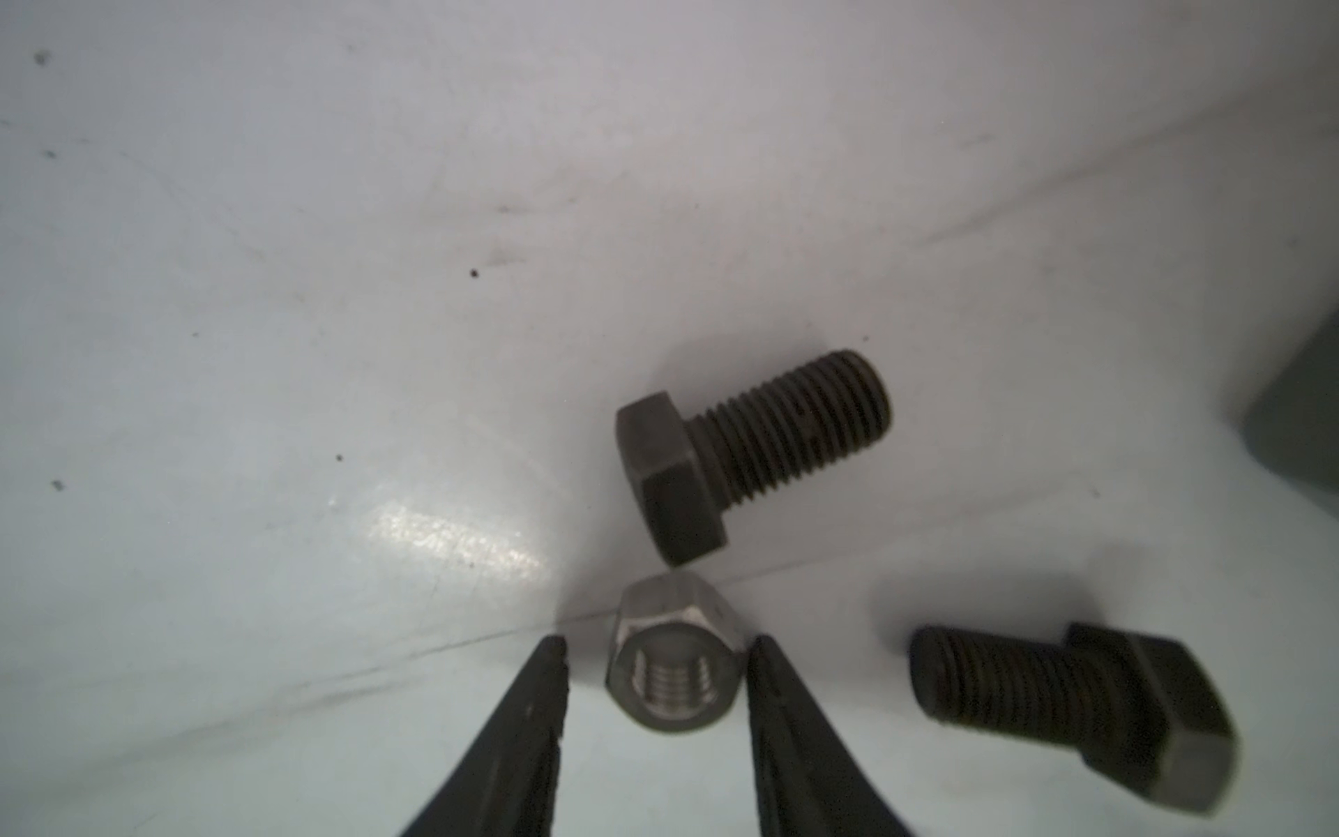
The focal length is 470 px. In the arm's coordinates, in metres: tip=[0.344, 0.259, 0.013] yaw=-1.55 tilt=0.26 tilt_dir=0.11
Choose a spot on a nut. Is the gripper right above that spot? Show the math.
Nut: pixel (674, 674)
Where the gripper would land: (657, 669)
Error right in the picture ≈ 0.003 m
Error up in the picture ≈ 0.004 m
Picture right, in the arm's axes = (cos(yaw), sin(yaw)) = (cos(-1.55), sin(-1.55)) = (0.021, -1.000)
Picture up, in the arm's axes = (-sin(yaw), cos(yaw)) = (1.000, 0.021)
Move = error right × picture right + error up × picture up = 0.003 × (0.021, -1.000) + 0.004 × (1.000, 0.021) = (0.004, -0.003) m
Goal = tip + move = (0.344, 0.259) + (0.004, -0.003) = (0.348, 0.256) m
Length of the move = √(0.004² + (-0.003)²) = 0.005 m
Lined up (within 0.02 m)? 0.005 < 0.02, so yes
